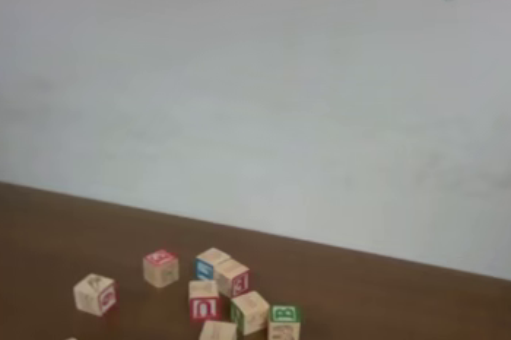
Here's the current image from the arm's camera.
(1) Ignore everything else; how wide is the pale block at pixel x=248, y=305, in cm?
Solution: 4.2 cm
(2) Give me the depth of the pale tan-marked cube at pixel x=161, y=263. Measure in cm.
Solution: 55.1 cm
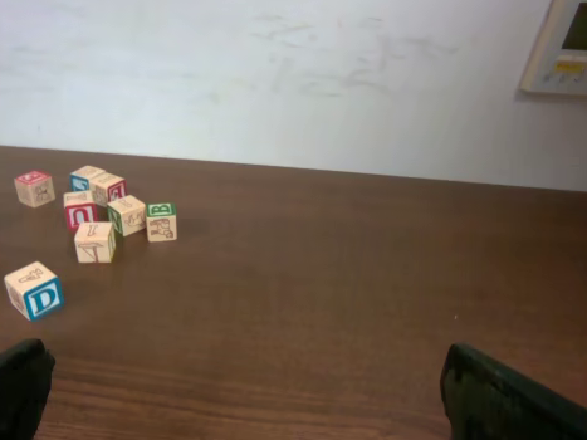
(3) Ignore everything else; how wide is the pale tan-marked cube at pixel x=94, y=244, in cm?
Solution: 3.5 cm
(4) Give me the depth of the pale tan-marked cube at pixel x=94, y=244. Measure in cm.
Solution: 38.2 cm
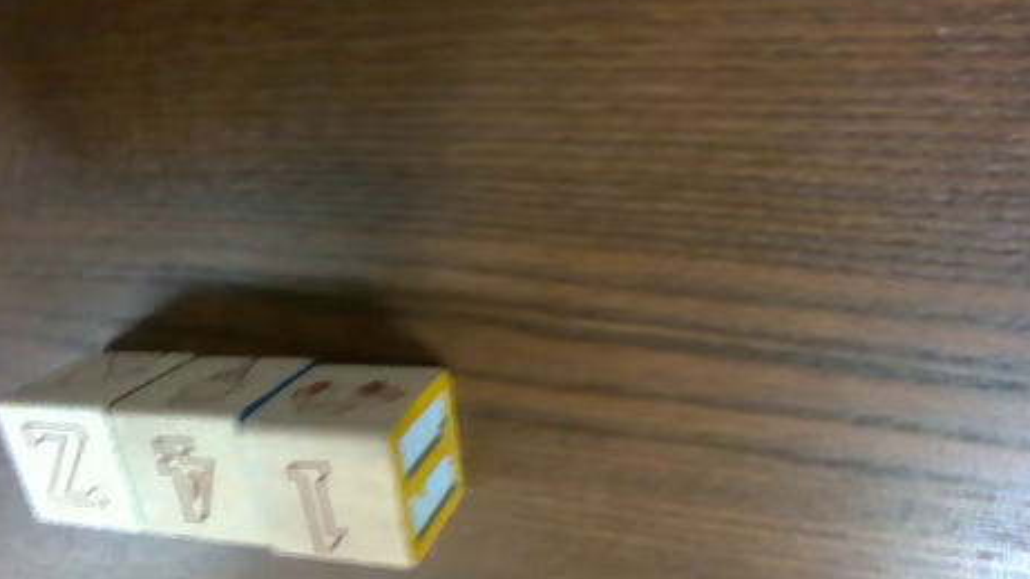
(5) Ignore everything else; how wide is the cube at pixel x=349, y=445, in cm?
Solution: 4.3 cm
(6) Give me the depth of the pale block at pixel x=52, y=421. Measure in cm.
Solution: 14.5 cm
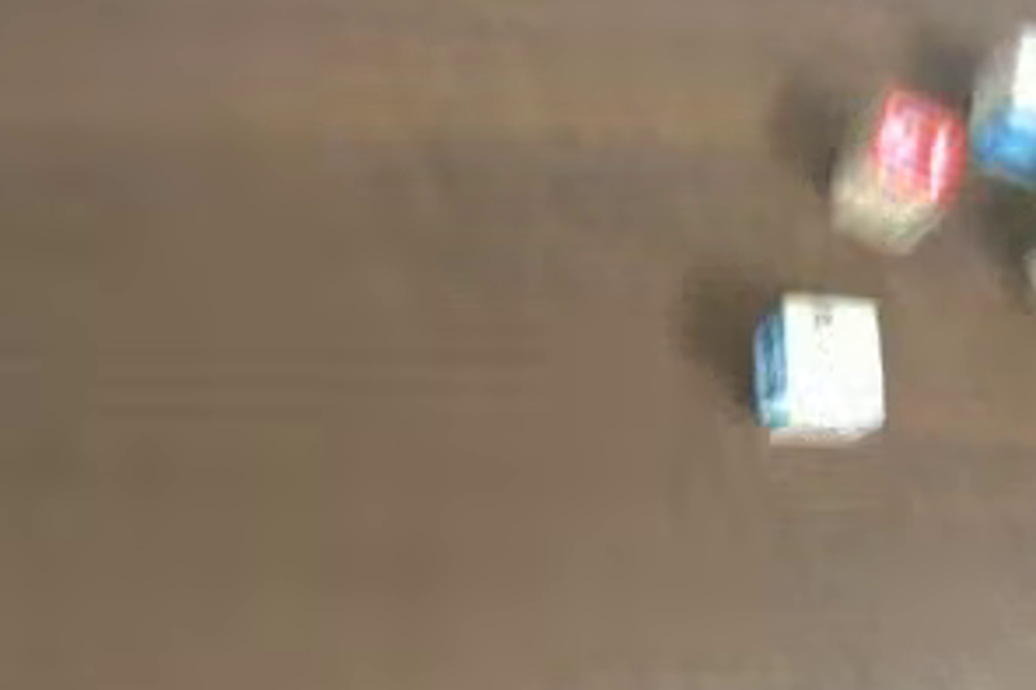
(7) Ignore everything else; how wide is the red-faced cube, in cm?
Solution: 3.7 cm
(8) Give me the depth of the red-faced cube. Measure in cm.
Solution: 37.5 cm
